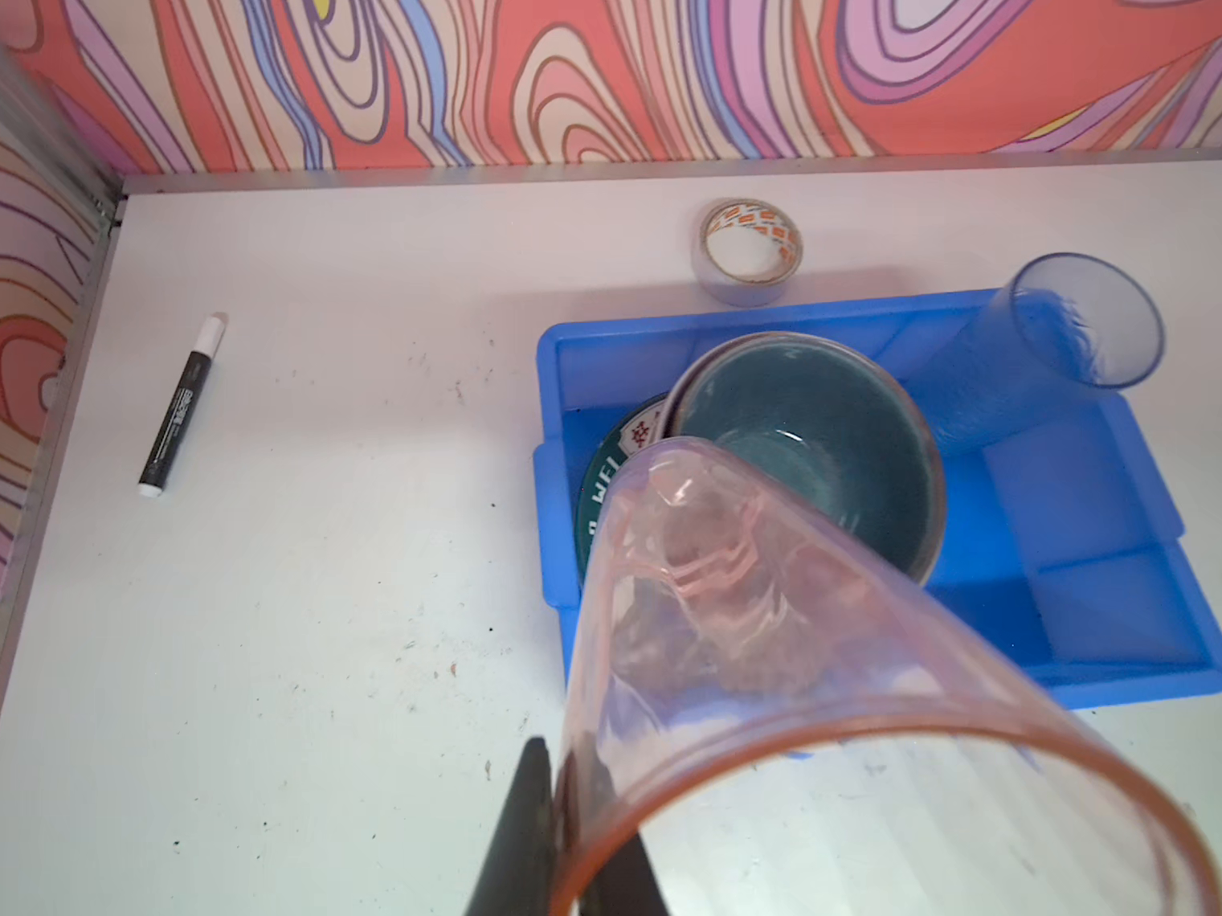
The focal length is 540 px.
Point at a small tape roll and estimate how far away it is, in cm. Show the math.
Location: (748, 249)
Edge pixels: (699, 231), (791, 273)
Span in the image = √((791 - 699)² + (273 - 231)²) = 101 px
Actual span ≈ 8.9 cm
Distance from the camera = focal length · actual span / span in the image = 540 · 8.9 / 101 = 47.6 cm
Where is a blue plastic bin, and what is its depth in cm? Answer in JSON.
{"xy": [1064, 570], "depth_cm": 37.0}
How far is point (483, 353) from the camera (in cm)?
45.6
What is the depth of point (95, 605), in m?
0.386
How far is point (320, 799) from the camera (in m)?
0.350
